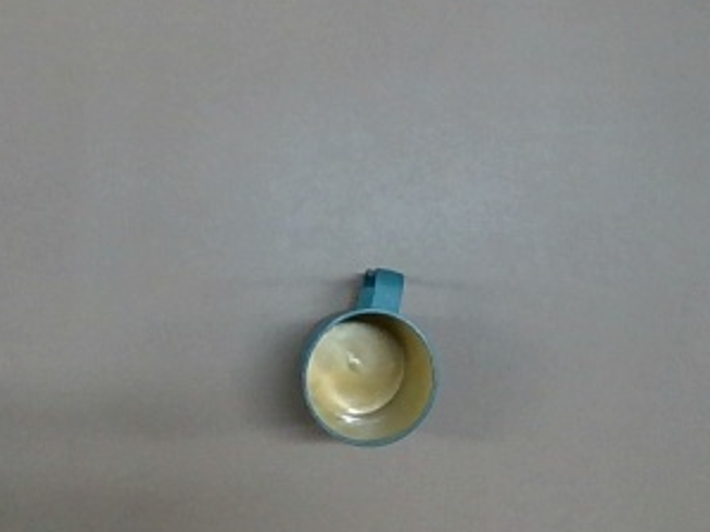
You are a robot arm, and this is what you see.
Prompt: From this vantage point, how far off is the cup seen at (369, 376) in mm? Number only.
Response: 643

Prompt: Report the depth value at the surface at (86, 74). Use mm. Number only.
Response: 633

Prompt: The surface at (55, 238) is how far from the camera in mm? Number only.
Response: 627

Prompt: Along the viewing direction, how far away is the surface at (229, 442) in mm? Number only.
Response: 635

